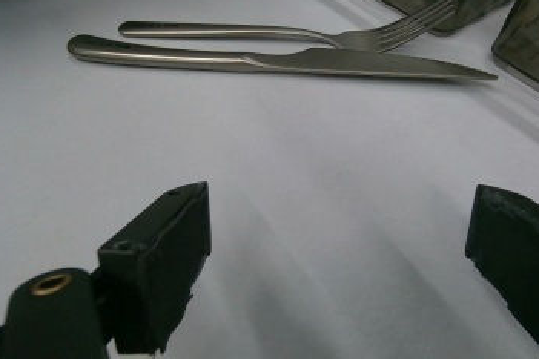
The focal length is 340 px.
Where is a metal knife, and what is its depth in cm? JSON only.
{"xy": [326, 62], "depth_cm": 17.4}
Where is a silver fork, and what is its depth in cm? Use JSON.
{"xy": [378, 40], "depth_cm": 18.6}
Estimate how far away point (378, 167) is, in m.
0.141
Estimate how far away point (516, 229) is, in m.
0.075
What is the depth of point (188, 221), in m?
0.076
